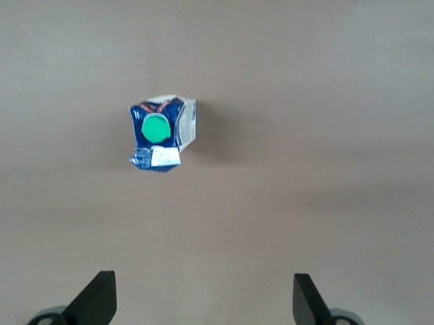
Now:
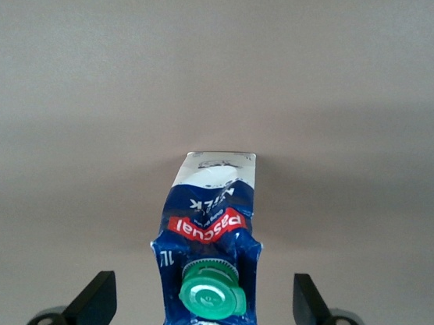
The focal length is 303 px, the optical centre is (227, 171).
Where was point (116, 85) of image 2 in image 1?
[110, 58]
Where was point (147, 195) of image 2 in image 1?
[130, 129]
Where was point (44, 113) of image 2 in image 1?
[64, 76]
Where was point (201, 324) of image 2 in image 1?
[153, 148]
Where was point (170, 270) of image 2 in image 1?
[138, 121]
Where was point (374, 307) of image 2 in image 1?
[281, 205]
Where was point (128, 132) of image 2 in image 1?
[117, 87]
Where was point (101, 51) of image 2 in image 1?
[101, 37]
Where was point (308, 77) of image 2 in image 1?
[225, 52]
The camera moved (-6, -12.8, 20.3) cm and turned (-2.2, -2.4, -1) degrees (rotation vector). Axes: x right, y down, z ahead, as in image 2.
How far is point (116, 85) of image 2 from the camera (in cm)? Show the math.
Same point in image 1: (110, 58)
Lens distortion: small
With the camera's turn undone = (110, 58) rotated by (2.2, 2.4, 1) degrees = (125, 44)
Disparity in y = 44 - 85 = -41 px
Pixels from centre = 44 - 171 = -127 px
Depth = (focal length * move down - pixels from centre * move ahead) / disparity = (303 * (-12.8) - (-127) * 20.3) / (-41) = (-3878.4 - (-2578.1)) / (-41) = -1300.3 / (-41) = 31.7 cm
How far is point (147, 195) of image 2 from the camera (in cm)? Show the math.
Same point in image 1: (130, 129)
Lens distortion: small
With the camera's turn undone = (130, 129) rotated by (2.2, 2.4, 1) degrees = (144, 116)
Disparity in y = 116 - 195 = -79 px
Pixels from centre = 116 - 171 = -55 px
Depth = (focal length * move down - pixels from centre * move ahead) / disparity = (303 * (-12.8) - (-55) * 20.3) / (-79) = (-3878.4 - (-1116.5)) / (-79) = -2761.9 / (-79) = 35.0 cm
